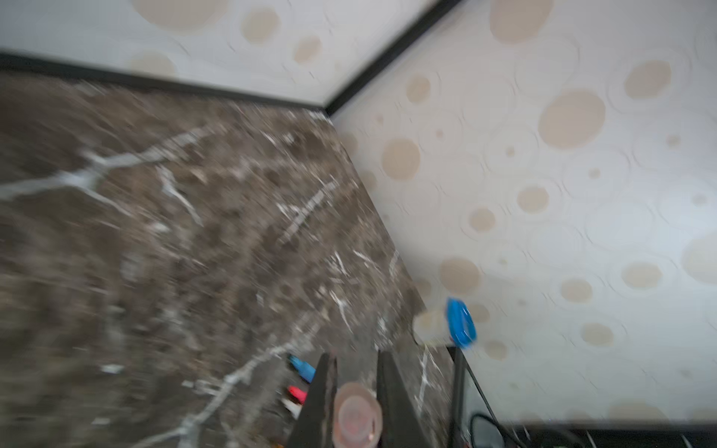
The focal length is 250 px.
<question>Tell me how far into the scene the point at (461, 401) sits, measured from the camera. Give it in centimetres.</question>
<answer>Depth: 6.8 centimetres.</answer>
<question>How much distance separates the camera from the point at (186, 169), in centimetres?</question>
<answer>Its depth is about 29.5 centimetres.</answer>
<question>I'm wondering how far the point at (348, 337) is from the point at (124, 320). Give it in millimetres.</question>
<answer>About 283 millimetres, straight-line.</answer>
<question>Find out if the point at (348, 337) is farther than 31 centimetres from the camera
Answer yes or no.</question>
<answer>yes</answer>
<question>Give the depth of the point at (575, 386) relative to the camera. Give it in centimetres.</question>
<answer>Around 63.4 centimetres.</answer>
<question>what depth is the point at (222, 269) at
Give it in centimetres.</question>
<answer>Looks like 28.5 centimetres.</answer>
